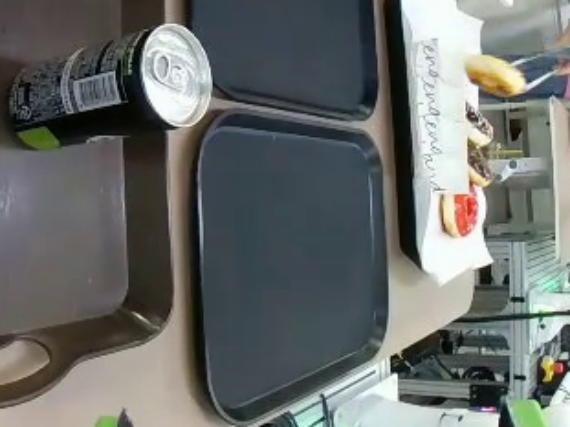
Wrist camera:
Which is farther from the spot the photo was taken from, the point at [275, 59] or the point at [72, 261]? Use a full sentence.
Of the point at [275, 59] and the point at [72, 261], the camera is farther from the point at [275, 59].
How much depth separates the point at [83, 371] from the point at [459, 120]? (in cm) Use a full sentence.
The distance from the camera to the point at [459, 120] minus the distance to the point at [83, 371] comes out to 49.6 centimeters.
How far off is the point at [559, 156] from whoever took this picture? (in cm) Use a full sentence.
The camera is separated from the point at [559, 156] by 267.5 centimeters.
I want to know how far the point at [536, 316] is from the camera. (in cm) Use a full sentence.
From the lens, the point at [536, 316] is about 257.4 centimeters away.
For this image, determine the depth of the point at [497, 316]. (in cm) Use a full sentence.
The camera is separated from the point at [497, 316] by 264.5 centimeters.
Can you estimate how far the point at [275, 59] is from the point at [72, 261]? (in cm) Use a full sentence.
Between the point at [72, 261] and the point at [275, 59], the distance is 29.8 centimeters.
